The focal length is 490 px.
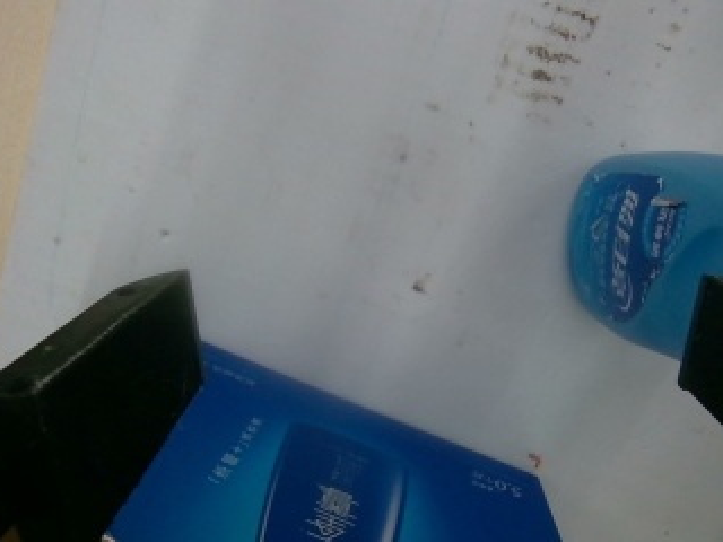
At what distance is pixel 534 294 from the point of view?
28.5 centimetres

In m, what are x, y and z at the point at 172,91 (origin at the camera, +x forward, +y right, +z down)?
(0.287, -0.107, -0.103)

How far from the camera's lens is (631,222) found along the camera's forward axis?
192mm

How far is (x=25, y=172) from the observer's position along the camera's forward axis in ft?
1.002

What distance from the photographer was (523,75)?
0.262 m

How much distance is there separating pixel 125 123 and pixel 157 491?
0.208m

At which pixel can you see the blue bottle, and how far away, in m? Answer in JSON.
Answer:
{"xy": [647, 242], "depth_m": 0.178}

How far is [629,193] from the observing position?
20.1cm

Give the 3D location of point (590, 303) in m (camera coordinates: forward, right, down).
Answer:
(0.248, 0.120, 0.017)

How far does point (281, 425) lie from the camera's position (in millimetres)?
258

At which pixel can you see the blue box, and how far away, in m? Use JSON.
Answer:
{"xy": [342, 486], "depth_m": 0.228}

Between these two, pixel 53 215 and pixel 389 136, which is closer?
pixel 389 136

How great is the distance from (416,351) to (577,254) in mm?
110

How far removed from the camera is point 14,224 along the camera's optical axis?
31.3cm

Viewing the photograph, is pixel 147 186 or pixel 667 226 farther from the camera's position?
pixel 147 186

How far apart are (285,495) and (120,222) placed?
19.5 cm

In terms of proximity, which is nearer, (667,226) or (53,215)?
(667,226)

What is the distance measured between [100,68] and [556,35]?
256 mm

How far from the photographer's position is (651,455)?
0.976ft
